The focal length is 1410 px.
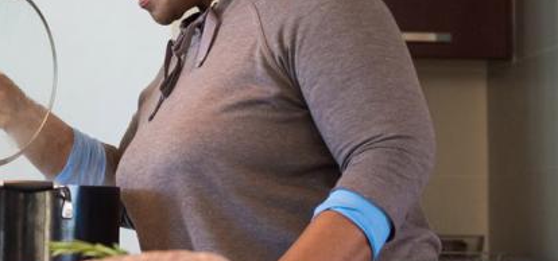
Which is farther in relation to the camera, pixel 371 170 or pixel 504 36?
pixel 504 36

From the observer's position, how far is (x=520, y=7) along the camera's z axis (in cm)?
399

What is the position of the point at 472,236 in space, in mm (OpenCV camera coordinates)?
(552, 303, 4078)

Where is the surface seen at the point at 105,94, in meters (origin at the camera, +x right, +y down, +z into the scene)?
(-0.37, -0.08, 3.00)

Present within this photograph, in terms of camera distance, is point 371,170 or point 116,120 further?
point 116,120

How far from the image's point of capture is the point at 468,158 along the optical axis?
13.8 feet

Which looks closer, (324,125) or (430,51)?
(324,125)

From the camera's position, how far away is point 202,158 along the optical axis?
162 cm

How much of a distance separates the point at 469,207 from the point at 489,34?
54cm

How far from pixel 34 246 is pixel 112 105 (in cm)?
142

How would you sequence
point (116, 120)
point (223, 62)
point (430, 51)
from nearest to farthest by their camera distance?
point (223, 62)
point (116, 120)
point (430, 51)

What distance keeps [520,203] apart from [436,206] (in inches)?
11.1

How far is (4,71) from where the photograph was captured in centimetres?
159

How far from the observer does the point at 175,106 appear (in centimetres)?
169

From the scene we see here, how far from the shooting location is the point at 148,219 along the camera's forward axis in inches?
67.1

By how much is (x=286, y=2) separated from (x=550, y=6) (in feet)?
7.53

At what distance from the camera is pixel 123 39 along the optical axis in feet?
9.92

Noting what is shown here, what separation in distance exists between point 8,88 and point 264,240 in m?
0.34

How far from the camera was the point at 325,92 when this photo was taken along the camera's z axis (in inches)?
59.3

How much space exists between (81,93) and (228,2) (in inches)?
52.3

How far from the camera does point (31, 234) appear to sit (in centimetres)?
160

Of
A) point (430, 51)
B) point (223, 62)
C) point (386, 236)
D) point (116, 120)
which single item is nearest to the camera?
point (386, 236)

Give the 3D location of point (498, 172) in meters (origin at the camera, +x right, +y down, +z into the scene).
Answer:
(0.63, 0.12, 4.12)
